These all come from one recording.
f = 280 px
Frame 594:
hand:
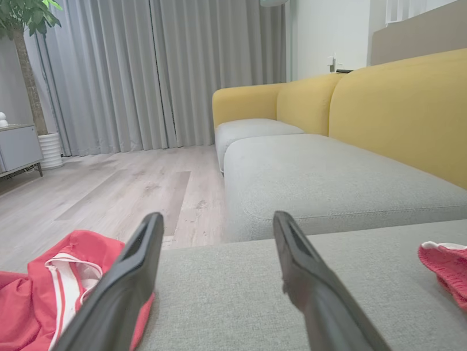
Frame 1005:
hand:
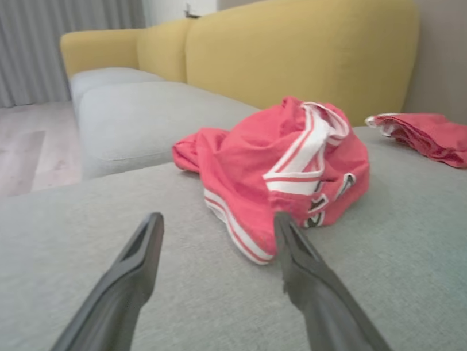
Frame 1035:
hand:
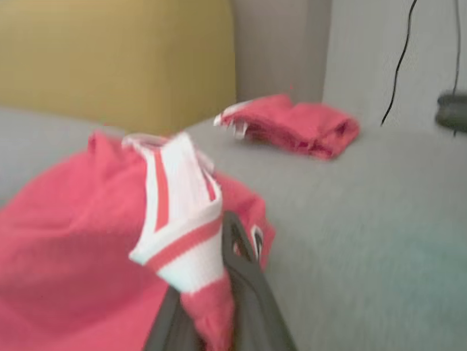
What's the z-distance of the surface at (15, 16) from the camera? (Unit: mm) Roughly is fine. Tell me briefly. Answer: The surface at (15, 16) sits 793 mm from the camera.
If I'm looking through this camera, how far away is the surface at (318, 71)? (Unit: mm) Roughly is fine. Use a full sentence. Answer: Along the camera's viewing axis, the surface at (318, 71) is 885 mm out.
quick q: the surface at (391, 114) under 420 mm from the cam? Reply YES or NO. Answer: NO
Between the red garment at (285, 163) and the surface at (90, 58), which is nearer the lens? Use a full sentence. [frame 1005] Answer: Of the surface at (90, 58) and the red garment at (285, 163), the lower depth value goes to the red garment at (285, 163).
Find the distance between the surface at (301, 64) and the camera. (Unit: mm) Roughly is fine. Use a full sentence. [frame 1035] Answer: The range from the camera to the surface at (301, 64) is 775 mm.
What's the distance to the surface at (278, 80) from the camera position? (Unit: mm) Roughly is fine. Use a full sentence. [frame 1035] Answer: Along the camera's viewing axis, the surface at (278, 80) is 820 mm out.
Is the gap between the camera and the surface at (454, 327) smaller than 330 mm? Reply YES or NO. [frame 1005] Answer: YES
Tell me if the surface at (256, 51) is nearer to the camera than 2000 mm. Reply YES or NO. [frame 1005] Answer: YES
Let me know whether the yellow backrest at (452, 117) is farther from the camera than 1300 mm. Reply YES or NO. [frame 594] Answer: NO
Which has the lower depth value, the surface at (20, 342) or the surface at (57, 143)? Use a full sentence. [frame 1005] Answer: Of the surface at (20, 342) and the surface at (57, 143), the lower depth value goes to the surface at (20, 342).
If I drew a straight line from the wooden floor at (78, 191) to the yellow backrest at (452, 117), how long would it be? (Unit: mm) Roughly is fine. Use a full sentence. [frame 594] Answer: A straight line from the wooden floor at (78, 191) to the yellow backrest at (452, 117) would be 2169 mm long.
